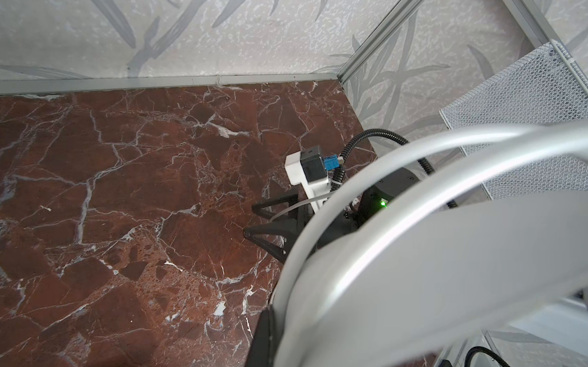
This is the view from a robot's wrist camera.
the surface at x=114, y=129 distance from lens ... 34.7 centimeters
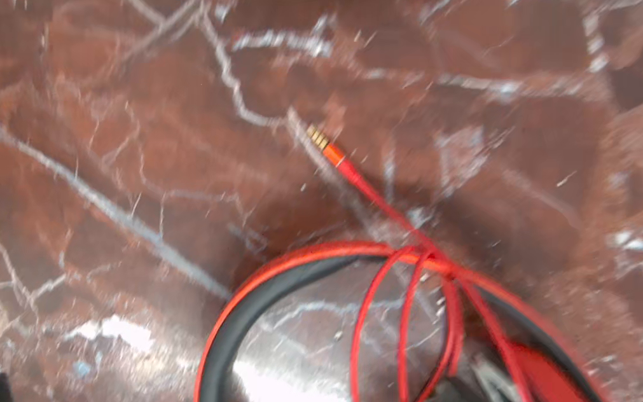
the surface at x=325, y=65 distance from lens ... 24.6 centimeters
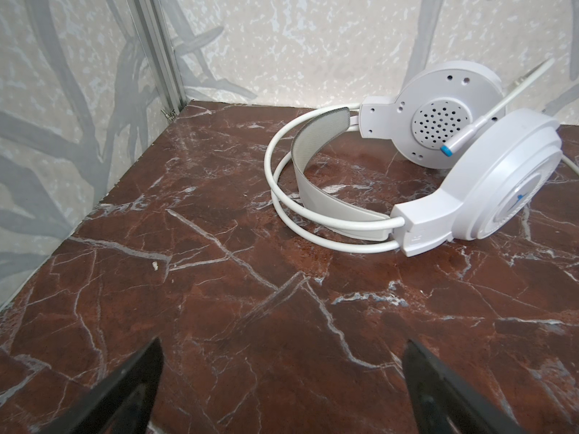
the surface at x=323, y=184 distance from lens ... 27.1 centimeters
